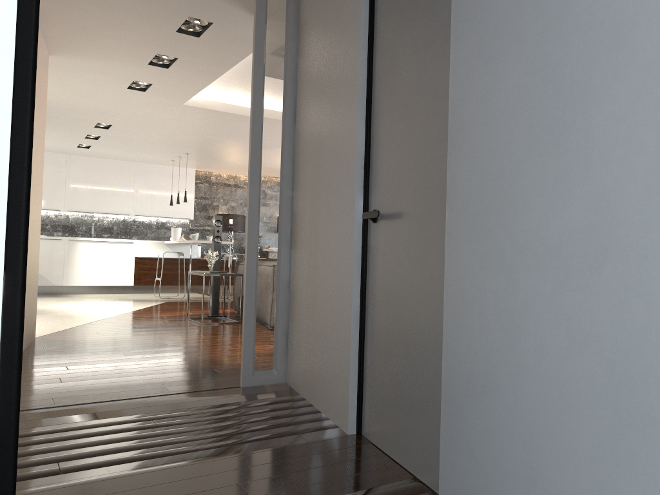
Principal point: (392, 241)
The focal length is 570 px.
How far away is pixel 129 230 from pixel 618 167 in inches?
455

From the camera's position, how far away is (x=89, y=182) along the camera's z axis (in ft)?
34.1

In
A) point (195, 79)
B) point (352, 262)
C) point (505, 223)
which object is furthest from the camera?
point (195, 79)

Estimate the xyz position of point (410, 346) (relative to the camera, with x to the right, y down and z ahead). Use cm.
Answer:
(7, 39, 211)

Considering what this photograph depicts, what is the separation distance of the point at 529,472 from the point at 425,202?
1118mm

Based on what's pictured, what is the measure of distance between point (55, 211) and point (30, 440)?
9392 mm

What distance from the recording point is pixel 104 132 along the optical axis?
324 inches

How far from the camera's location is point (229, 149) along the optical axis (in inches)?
364

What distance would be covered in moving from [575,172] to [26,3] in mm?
962

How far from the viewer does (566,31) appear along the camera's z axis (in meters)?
1.07

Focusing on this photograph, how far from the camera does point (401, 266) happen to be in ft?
7.25

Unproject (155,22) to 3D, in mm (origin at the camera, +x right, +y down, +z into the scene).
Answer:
(-1768, -1642, 4240)

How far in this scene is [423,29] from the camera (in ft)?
6.96

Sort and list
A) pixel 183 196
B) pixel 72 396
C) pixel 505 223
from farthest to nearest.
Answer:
pixel 183 196 → pixel 72 396 → pixel 505 223

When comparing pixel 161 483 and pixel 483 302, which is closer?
pixel 483 302

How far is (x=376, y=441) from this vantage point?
92.6 inches

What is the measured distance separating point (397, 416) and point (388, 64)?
56.5 inches

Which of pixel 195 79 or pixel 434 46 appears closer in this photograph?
pixel 434 46

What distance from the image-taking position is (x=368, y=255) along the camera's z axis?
2515 mm

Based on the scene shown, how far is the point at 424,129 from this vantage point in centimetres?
208

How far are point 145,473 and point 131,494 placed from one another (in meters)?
0.18

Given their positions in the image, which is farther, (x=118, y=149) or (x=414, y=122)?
(x=118, y=149)

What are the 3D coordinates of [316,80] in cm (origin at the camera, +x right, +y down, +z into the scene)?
(-42, -90, 316)
